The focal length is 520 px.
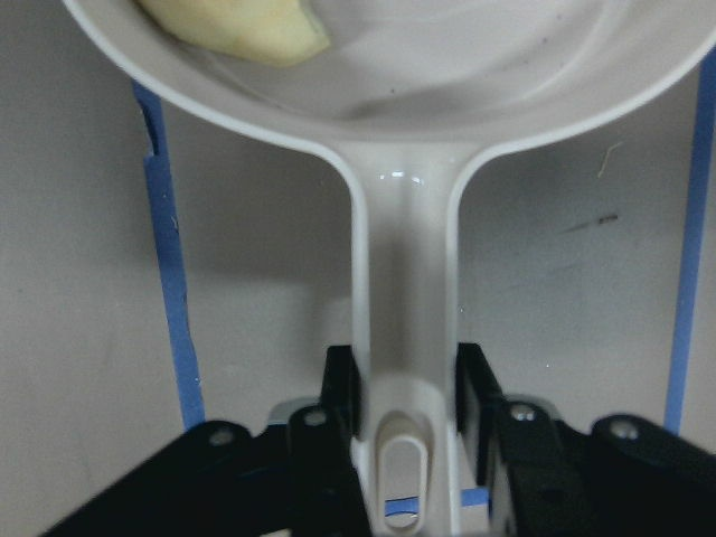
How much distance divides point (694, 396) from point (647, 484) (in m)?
0.200

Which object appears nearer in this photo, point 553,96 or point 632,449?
point 632,449

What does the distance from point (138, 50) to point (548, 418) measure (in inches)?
5.56

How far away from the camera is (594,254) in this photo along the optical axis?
0.786 ft

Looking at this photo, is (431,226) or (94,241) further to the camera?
(94,241)

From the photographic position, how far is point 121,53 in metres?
0.135

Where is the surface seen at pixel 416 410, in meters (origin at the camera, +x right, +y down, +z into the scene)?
(0.015, 0.041, 0.147)

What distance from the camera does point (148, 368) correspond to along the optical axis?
8.63 inches

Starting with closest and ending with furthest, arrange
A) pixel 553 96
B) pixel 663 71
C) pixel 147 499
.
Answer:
pixel 147 499, pixel 663 71, pixel 553 96

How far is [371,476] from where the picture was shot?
0.476 ft

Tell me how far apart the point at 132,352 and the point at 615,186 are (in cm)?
22.6

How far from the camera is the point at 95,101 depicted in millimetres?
202

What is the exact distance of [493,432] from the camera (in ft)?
0.349

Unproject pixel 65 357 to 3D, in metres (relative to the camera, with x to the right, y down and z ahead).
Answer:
(-0.123, 0.037, 0.214)

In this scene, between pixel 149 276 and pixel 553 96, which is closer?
pixel 553 96

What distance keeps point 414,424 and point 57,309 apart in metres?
0.156

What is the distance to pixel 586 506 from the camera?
79 mm

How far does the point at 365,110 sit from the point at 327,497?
0.457 ft

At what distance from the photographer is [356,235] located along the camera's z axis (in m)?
0.148

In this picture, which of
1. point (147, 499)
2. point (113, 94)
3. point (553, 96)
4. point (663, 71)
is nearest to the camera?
point (147, 499)

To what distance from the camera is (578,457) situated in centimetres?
10.6

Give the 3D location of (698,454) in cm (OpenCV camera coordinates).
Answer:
(6.1, 3.4, 9.4)

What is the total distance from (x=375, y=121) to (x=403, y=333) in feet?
0.262
